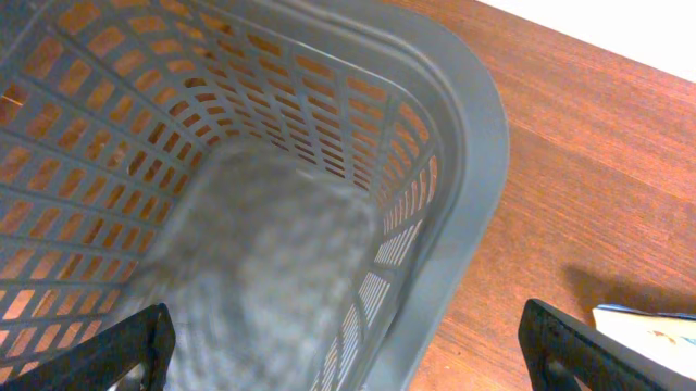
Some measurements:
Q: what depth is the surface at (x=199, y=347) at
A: Approximately 38.2cm.
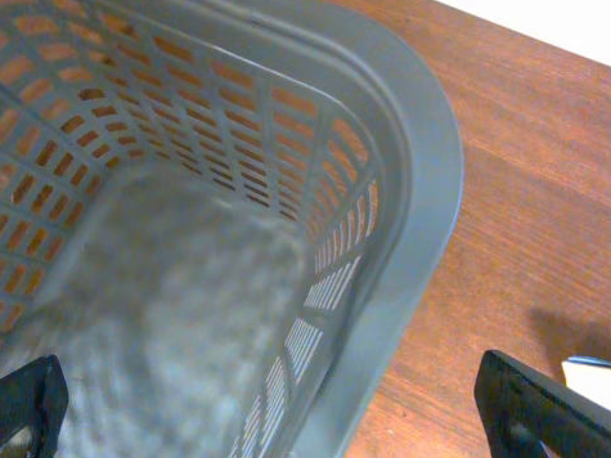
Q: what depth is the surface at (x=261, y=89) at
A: Approximately 20.1cm.
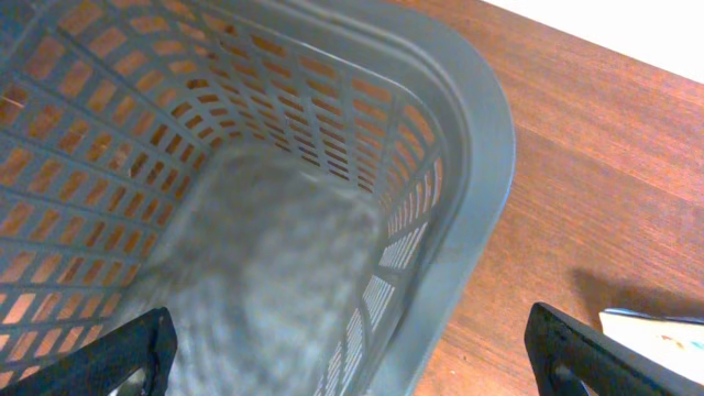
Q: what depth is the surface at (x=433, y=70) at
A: Approximately 15.4cm.
